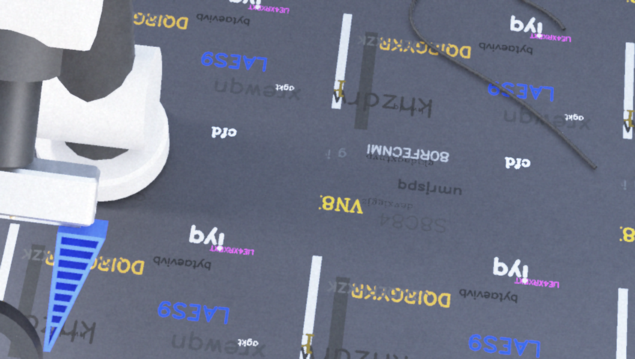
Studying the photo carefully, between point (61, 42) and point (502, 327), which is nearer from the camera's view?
point (61, 42)

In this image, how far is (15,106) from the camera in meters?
1.40

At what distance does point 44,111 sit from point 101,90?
6.1 centimetres

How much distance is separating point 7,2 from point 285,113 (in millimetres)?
683

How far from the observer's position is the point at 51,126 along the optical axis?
1.87 metres

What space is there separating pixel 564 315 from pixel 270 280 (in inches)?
11.23

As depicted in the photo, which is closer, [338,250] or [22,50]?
[22,50]

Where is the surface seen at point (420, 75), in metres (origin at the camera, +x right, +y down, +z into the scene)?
(0.107, -0.107, 2.041)

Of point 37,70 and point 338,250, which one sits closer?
point 37,70

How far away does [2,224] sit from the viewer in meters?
1.93

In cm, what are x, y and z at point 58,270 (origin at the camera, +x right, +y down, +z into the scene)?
(-19.1, 6.7, 145.3)

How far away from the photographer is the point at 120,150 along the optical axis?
6.340 feet

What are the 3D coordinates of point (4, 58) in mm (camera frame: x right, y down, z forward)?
(-219, -85, 1378)

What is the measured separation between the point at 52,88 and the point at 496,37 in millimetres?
492

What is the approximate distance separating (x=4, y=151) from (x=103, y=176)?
512 millimetres

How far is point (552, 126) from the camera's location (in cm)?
200.6

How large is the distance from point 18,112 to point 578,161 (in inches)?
29.66

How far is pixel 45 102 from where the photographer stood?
1858mm

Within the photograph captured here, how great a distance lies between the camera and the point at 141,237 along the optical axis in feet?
6.33

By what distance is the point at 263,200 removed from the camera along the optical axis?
1.96 m

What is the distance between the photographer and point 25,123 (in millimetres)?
1414
